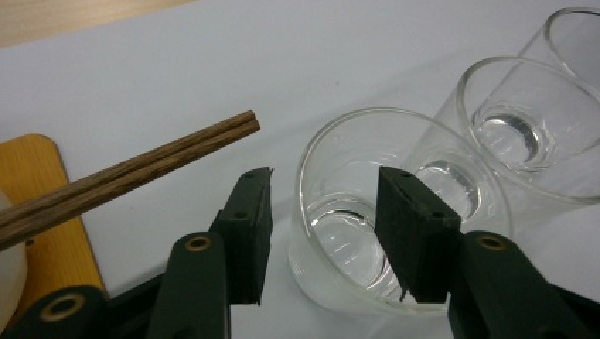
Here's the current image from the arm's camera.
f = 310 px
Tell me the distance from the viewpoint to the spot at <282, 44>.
It's 25.0 cm away.
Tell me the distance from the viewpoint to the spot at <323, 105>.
It's 22.5 cm away.
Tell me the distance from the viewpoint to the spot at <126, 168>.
It's 10.4 cm away.
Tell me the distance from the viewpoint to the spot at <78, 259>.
It's 15.5 cm away.
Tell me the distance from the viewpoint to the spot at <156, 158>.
It's 10.7 cm away.
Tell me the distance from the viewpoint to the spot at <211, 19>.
It's 25.5 cm away.
